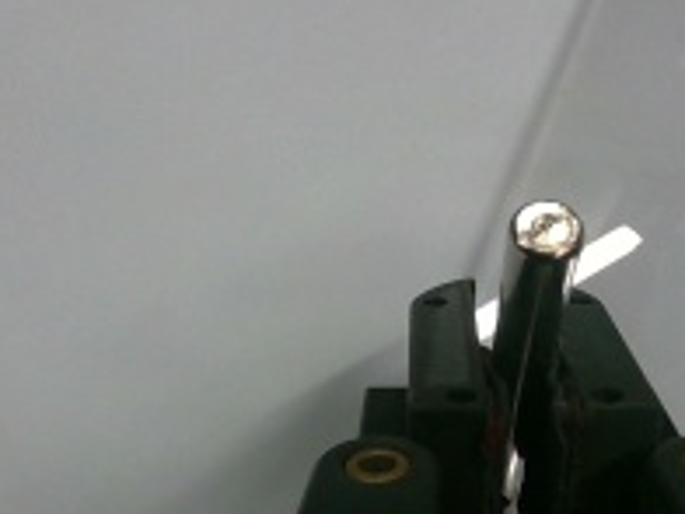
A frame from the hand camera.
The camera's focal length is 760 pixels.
Query: Which is further into the scene, the short metal pin at x=546, y=274 or point x=169, y=393?
Result: The farther one is point x=169, y=393.
Query: Depth to point x=134, y=491, please. (Unit: cm)
Result: I'd say 12 centimeters.
Query: depth of point x=120, y=379
(Unit: cm)
Result: Looks like 14 centimeters.
Query: ok so point x=204, y=152 and point x=431, y=435, which one is further away from the camera in this shot
Result: Point x=204, y=152 is further.
Query: How much is the distance from the short metal pin at x=546, y=274 to point x=204, y=152 in cm?
Result: Just about 11 centimeters.
